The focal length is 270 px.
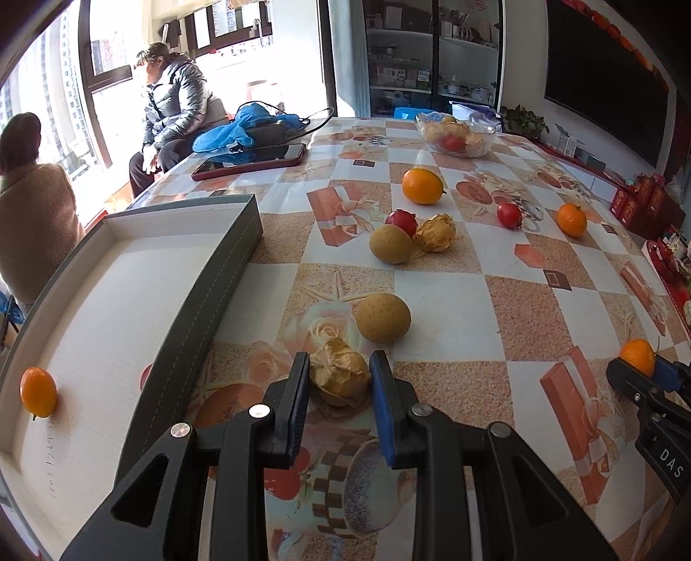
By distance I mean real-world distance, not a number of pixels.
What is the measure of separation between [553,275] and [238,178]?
35.2cm

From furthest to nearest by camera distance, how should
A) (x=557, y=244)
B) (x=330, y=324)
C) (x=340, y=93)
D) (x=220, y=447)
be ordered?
1. (x=340, y=93)
2. (x=557, y=244)
3. (x=330, y=324)
4. (x=220, y=447)

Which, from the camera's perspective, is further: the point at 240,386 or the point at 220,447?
the point at 240,386

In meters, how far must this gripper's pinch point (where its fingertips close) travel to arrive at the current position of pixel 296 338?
0.027

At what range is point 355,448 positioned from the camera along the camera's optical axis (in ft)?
0.330

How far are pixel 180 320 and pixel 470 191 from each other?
28.3cm

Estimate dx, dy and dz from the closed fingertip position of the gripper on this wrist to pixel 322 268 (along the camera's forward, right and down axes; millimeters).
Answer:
(43, -11, -52)

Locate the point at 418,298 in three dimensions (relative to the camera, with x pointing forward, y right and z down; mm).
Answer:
(153, 47, 2)

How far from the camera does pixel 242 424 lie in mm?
68

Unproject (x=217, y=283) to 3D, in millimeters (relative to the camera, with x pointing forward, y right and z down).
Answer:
(138, -68, -6)

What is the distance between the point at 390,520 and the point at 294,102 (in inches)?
57.12

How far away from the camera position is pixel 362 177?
10.48 inches

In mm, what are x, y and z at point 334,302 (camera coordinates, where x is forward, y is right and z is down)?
(155, -3, 4)

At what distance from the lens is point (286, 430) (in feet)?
0.229

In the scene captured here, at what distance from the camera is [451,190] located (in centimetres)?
24.6

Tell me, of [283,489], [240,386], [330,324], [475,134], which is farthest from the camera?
[475,134]

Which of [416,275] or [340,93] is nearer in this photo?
[416,275]

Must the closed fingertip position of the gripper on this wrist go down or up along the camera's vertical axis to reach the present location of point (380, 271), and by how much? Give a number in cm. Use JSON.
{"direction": "up", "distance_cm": 5.0}

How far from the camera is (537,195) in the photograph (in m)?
0.252

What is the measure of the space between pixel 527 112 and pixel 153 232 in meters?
2.332

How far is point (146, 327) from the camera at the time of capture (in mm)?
144

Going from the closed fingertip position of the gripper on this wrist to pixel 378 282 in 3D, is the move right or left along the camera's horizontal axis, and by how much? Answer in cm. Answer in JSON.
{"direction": "right", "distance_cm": 2.4}

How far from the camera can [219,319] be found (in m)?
0.144

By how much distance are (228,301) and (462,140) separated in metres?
0.351

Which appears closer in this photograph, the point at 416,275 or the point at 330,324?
the point at 330,324

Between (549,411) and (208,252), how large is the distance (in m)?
0.254

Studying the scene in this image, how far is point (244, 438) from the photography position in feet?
0.206
